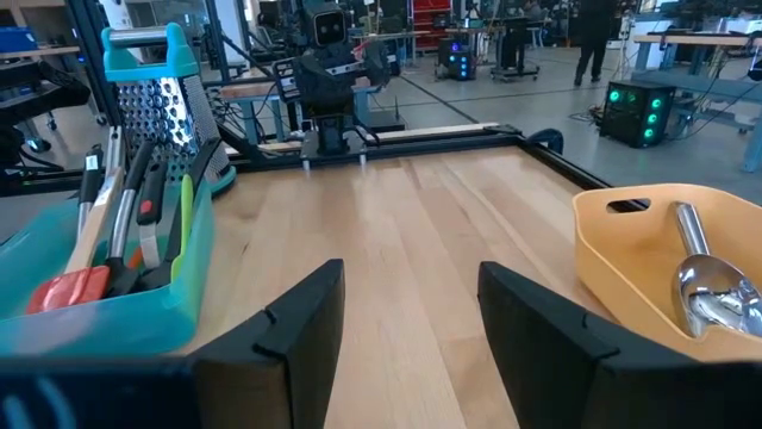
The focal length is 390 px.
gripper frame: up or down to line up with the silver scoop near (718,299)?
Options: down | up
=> down
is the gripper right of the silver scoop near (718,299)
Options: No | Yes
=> No
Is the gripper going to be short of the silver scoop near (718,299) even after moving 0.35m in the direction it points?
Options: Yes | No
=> No
